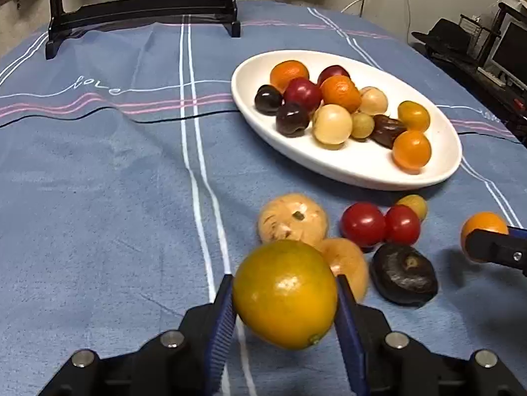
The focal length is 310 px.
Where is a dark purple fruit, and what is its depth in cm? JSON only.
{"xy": [293, 120], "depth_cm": 26.7}
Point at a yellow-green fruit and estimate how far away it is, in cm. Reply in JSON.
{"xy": [284, 284], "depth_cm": 9.9}
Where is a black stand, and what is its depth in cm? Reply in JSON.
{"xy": [210, 10], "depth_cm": 48.5}
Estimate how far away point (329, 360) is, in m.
0.152
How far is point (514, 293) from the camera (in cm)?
20.4
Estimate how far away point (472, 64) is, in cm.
104.6
